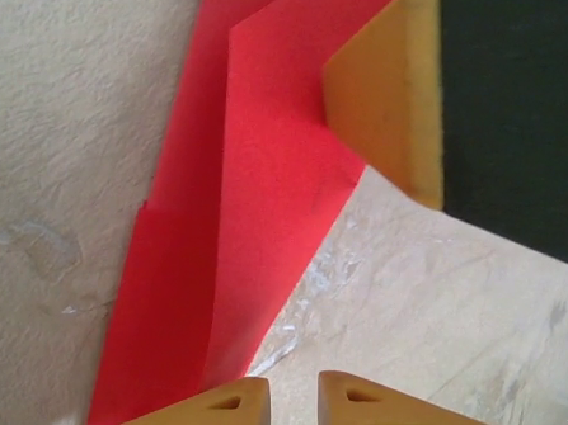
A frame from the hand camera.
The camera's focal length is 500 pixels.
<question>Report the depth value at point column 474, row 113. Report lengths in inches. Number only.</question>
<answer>2.8</answer>
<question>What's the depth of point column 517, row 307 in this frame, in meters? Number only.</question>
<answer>0.236</answer>
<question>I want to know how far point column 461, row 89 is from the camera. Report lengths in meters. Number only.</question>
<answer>0.071</answer>
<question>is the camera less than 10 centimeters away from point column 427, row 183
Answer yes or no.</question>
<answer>Yes.</answer>
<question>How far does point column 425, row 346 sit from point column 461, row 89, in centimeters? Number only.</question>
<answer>13.3</answer>
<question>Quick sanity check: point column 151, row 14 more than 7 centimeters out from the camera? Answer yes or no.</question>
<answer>Yes.</answer>
